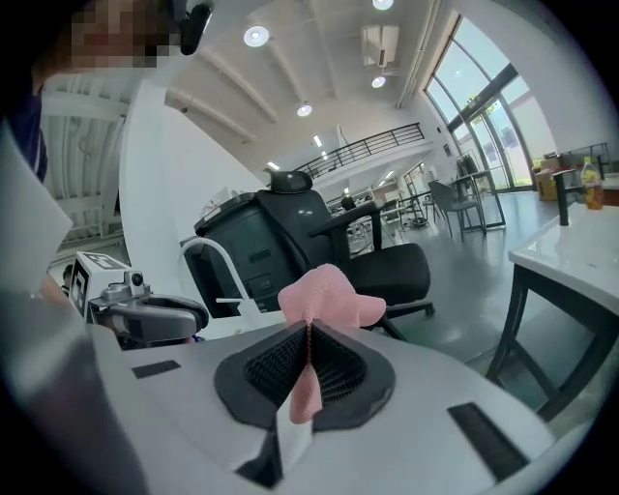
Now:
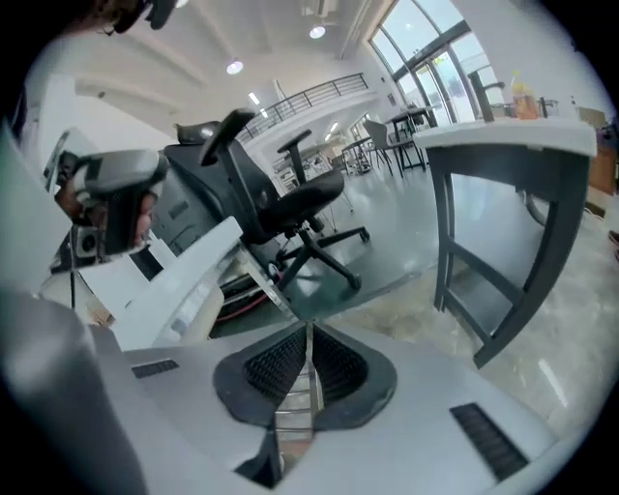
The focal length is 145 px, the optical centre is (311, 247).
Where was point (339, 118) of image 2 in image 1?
[396, 166]
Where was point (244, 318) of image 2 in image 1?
hidden
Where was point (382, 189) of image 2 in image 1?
[441, 250]
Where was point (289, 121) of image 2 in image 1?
[349, 166]
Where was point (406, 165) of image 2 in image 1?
[466, 227]
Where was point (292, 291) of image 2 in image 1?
hidden
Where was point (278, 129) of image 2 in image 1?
[338, 173]
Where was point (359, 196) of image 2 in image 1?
hidden
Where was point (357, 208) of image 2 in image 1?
hidden
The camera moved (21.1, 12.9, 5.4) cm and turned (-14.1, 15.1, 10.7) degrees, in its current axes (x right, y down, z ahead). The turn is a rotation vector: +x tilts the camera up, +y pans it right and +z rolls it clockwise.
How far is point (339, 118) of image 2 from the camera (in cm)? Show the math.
Same point in image 1: (396, 166)
Lens distortion: too large to triangulate
Depth: about 428.6 cm
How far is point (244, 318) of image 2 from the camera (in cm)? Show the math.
Same point in image 1: hidden, so can't triangulate
Depth: about 80.3 cm
